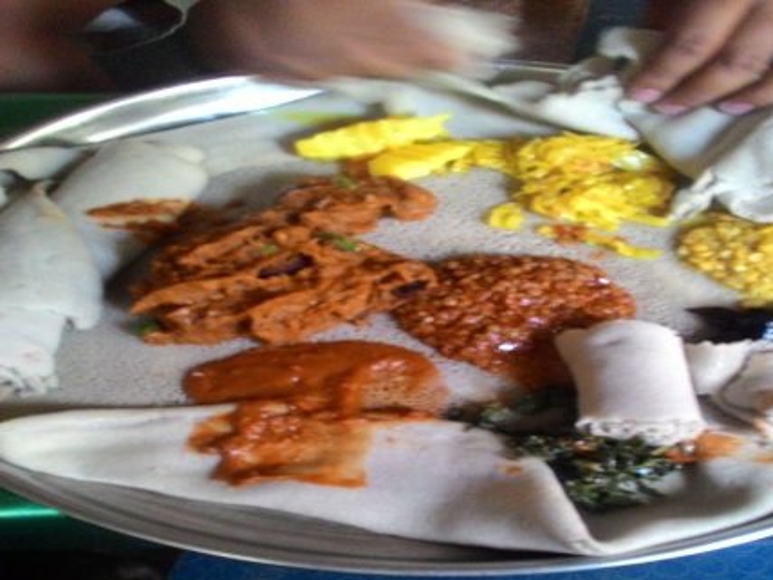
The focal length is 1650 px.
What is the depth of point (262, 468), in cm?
68.2
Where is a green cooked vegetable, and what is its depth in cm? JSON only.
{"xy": [577, 450], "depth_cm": 68.6}
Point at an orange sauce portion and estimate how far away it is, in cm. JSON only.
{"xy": [309, 409], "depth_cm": 71.0}
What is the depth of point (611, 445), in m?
0.69
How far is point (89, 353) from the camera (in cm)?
75.2
